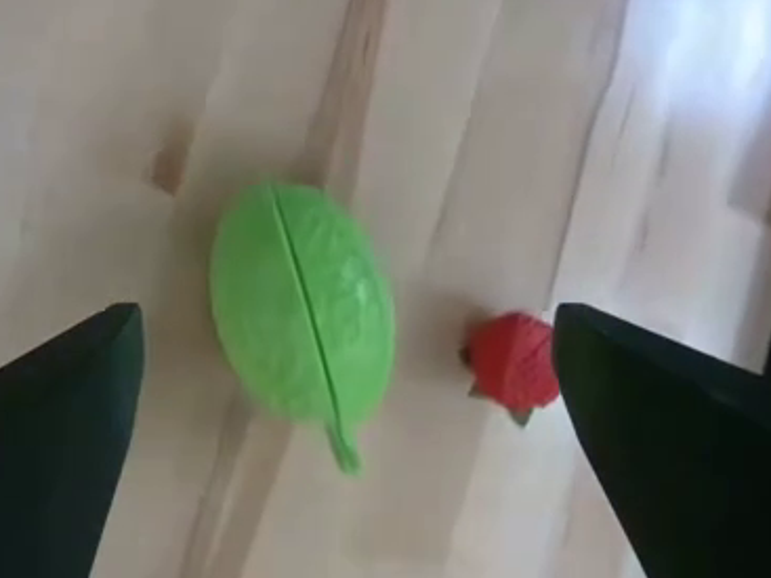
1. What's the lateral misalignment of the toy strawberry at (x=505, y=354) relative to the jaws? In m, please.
0.054 m right.
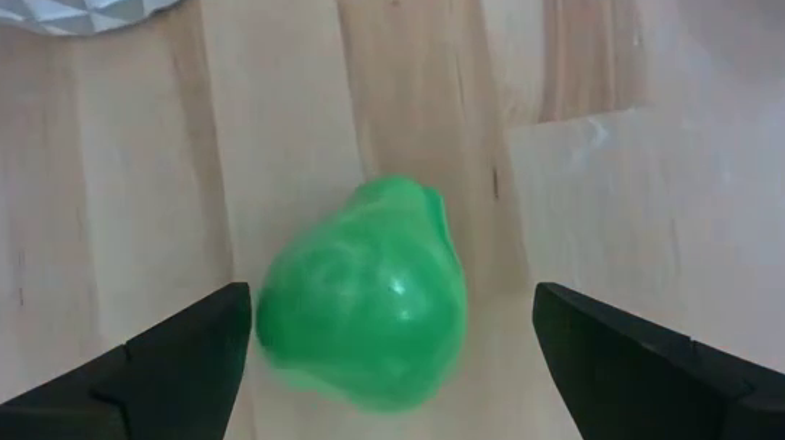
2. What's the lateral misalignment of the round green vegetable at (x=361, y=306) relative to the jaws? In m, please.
0.011 m left.
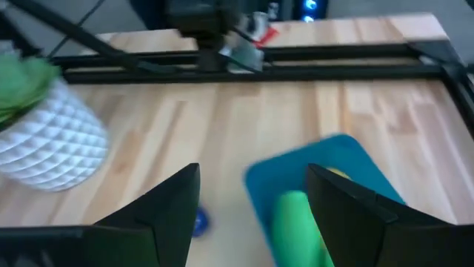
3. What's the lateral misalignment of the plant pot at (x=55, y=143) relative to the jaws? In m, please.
0.233 m left.
